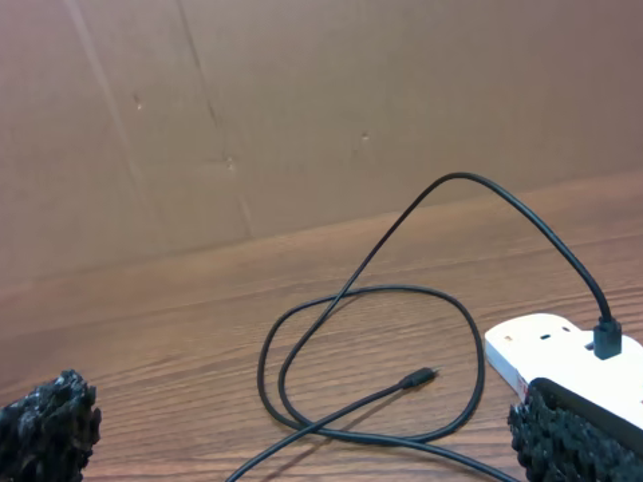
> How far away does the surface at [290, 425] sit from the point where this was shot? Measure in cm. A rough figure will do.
32 cm
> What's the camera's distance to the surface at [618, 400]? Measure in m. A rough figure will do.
0.24 m
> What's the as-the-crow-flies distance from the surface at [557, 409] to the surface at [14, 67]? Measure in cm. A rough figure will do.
72 cm
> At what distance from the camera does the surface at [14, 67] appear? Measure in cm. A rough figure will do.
57 cm
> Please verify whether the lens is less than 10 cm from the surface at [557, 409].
yep
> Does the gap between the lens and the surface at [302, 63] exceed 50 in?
nope
